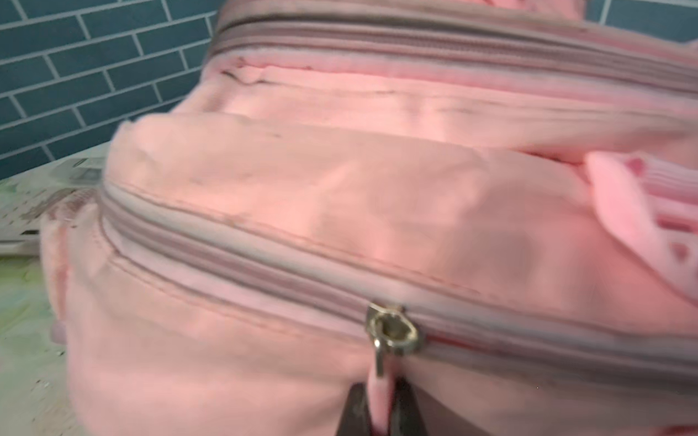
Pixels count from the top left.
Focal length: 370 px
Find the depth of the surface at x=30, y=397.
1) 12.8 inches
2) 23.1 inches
1
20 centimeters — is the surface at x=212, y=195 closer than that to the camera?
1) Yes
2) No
1
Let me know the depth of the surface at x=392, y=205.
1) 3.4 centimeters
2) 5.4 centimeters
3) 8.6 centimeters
3
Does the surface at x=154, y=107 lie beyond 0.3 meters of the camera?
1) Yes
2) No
1
